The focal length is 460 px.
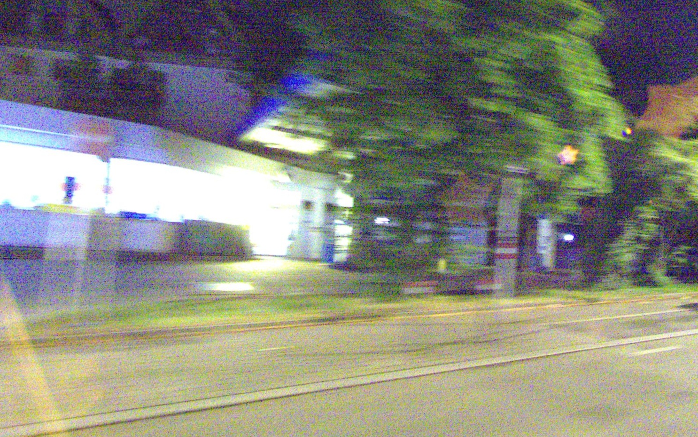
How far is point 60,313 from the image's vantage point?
717cm

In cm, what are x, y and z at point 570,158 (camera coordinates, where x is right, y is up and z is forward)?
(411, 107, 835)

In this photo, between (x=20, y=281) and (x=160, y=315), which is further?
(x=20, y=281)

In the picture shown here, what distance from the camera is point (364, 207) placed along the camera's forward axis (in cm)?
895

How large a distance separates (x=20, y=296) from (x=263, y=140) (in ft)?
37.6

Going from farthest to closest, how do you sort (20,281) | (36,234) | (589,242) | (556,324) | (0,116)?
(36,234) → (0,116) → (589,242) → (20,281) → (556,324)

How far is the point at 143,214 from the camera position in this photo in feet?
54.0

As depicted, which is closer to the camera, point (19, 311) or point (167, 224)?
point (19, 311)

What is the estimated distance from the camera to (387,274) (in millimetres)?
9609

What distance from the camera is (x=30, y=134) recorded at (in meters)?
15.1

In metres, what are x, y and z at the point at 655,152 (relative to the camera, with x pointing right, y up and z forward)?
(6.83, 1.42, 9.90)

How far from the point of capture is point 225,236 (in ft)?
60.2

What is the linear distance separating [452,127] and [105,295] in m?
7.22

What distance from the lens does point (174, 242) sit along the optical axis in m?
17.0

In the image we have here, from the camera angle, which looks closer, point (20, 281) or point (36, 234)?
point (20, 281)

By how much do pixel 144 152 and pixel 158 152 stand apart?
17.7 inches

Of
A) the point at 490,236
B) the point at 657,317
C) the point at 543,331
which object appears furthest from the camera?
the point at 490,236

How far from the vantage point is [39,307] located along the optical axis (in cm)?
817

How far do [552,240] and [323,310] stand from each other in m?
17.5

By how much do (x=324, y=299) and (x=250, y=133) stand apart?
1107cm

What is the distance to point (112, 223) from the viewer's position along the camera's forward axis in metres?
16.0

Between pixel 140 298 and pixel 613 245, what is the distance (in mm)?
11377

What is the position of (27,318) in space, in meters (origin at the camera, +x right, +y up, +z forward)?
(-4.42, -1.33, 6.68)
